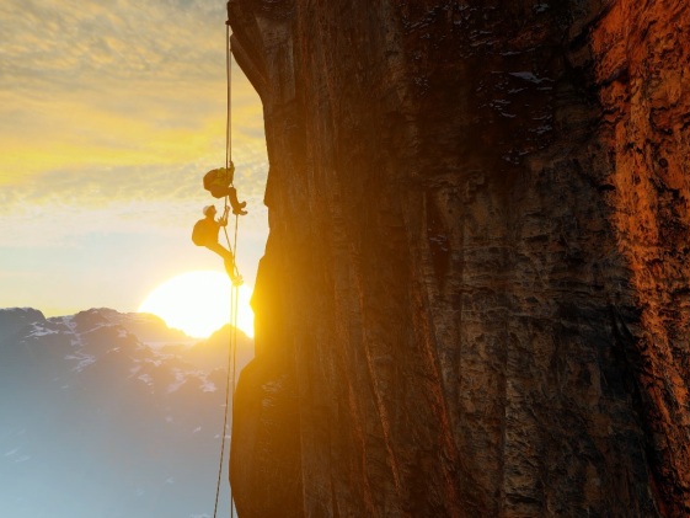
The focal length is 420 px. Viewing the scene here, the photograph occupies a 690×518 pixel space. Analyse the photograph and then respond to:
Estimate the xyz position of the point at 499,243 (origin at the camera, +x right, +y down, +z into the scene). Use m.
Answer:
(2.26, -0.23, 6.29)

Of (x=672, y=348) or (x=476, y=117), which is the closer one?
(x=672, y=348)

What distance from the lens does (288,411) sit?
15322 millimetres

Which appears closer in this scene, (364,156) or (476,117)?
(476,117)

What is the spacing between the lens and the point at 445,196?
6.85 metres

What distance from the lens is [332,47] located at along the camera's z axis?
8492mm

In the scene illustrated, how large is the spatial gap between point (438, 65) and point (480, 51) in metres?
0.66

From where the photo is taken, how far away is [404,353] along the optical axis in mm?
7752

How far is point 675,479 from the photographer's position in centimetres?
460

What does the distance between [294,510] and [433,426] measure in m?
10.0

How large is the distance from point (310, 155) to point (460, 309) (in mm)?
5420

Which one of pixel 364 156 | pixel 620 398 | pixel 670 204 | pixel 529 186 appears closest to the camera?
pixel 670 204

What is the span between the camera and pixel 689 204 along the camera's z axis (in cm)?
411

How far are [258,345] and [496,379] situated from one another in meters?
14.5

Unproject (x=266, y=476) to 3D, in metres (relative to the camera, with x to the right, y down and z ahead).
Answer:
(-2.90, 7.97, 15.19)

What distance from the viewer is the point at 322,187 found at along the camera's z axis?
9564 mm

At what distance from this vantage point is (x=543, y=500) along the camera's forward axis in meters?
5.64

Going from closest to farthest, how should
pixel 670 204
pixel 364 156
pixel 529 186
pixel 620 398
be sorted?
pixel 670 204
pixel 620 398
pixel 529 186
pixel 364 156

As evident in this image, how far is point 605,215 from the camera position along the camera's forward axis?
5273 mm

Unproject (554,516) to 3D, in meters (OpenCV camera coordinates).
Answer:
(2.64, 3.27, 5.50)

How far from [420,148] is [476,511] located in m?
5.74

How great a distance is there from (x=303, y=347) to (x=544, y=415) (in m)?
6.93

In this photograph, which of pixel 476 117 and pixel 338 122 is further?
pixel 338 122
